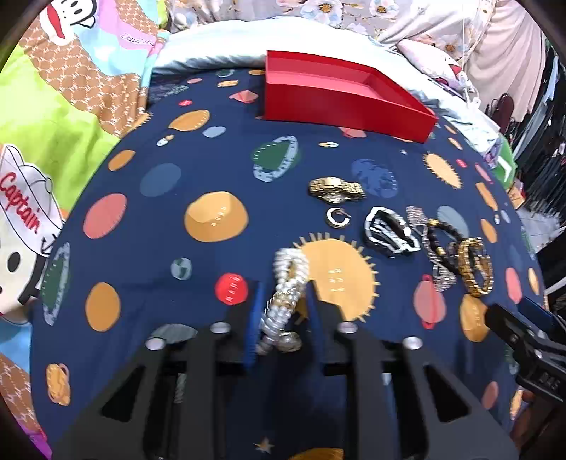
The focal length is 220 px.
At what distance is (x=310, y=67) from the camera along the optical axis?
0.355 m

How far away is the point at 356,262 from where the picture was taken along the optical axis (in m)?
0.145

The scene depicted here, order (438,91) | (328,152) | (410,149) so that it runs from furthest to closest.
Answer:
(438,91), (410,149), (328,152)

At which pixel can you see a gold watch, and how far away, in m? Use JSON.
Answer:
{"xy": [336, 189], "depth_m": 0.169}

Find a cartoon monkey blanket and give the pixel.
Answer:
(52, 124)

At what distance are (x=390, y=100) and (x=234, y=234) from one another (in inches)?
15.26

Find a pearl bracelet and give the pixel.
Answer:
[288,283]

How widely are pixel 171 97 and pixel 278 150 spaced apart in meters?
0.238

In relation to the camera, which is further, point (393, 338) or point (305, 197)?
point (305, 197)

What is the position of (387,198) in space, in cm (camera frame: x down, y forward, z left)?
(-2.9, 18.4, -9.6)

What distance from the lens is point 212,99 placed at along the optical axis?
266mm

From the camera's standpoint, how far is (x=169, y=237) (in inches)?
5.48

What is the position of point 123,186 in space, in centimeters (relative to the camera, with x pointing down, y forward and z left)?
(-4.0, 16.0, 14.8)

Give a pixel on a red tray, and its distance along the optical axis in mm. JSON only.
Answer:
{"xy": [336, 96], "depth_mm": 207}

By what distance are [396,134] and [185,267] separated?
0.967 feet

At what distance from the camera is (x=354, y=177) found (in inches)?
7.62

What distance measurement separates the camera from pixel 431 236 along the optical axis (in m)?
0.163

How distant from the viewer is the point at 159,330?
0.104 m

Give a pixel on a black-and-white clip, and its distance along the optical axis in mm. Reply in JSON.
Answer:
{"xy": [387, 230], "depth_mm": 154}

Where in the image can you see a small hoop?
(338,218)

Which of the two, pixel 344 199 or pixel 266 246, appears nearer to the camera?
pixel 266 246

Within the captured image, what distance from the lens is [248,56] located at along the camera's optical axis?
0.338m

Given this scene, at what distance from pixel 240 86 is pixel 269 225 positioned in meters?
0.279
